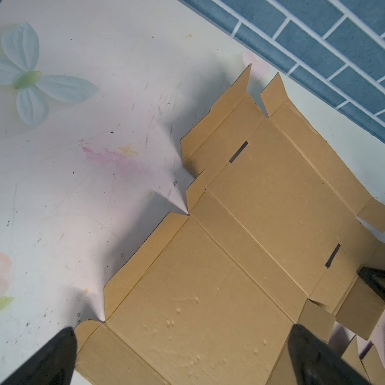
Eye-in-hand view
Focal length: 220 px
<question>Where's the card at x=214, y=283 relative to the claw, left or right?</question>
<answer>right</answer>
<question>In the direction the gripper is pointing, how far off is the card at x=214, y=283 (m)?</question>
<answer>0.133</answer>
